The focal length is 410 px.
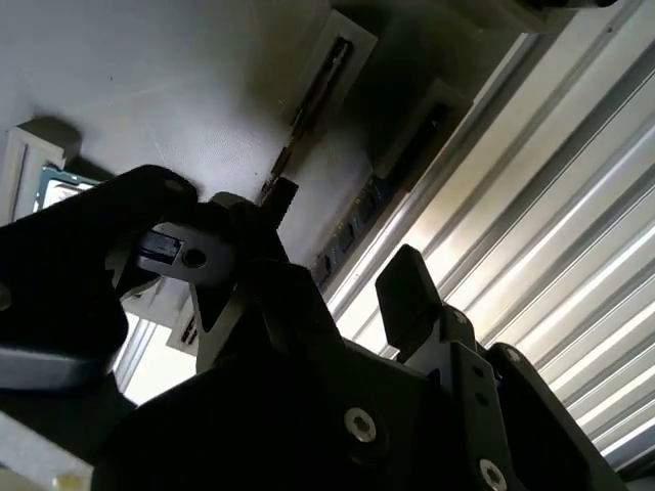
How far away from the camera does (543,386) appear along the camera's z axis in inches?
3.96

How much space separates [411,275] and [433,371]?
0.044 meters

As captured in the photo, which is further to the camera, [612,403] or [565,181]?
[612,403]

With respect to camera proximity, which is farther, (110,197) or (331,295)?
(331,295)

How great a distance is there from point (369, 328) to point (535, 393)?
0.380 ft

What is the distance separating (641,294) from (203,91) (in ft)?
0.731

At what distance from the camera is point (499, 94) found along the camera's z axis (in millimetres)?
151

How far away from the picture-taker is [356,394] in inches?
2.68

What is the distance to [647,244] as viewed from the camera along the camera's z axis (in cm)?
18.5

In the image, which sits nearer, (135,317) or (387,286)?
(387,286)

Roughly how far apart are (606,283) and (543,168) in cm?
7.6

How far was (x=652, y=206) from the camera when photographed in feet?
0.574

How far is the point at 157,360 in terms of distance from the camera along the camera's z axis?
216 millimetres

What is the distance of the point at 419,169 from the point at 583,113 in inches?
3.01

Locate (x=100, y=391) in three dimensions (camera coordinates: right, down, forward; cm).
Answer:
(-3.6, 2.3, 6.4)

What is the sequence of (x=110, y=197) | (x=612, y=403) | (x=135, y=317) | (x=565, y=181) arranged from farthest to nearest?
1. (x=612, y=403)
2. (x=135, y=317)
3. (x=565, y=181)
4. (x=110, y=197)

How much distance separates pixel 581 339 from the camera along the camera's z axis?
214 millimetres

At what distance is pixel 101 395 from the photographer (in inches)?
2.49

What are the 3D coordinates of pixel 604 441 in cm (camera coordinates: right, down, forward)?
(18.0, 12.8, 26.0)

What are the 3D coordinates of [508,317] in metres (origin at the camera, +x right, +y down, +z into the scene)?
(0.093, 0.037, 0.206)

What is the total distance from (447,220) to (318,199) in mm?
58

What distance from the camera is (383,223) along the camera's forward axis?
14.6 centimetres

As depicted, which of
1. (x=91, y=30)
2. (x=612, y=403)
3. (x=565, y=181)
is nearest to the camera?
(x=91, y=30)
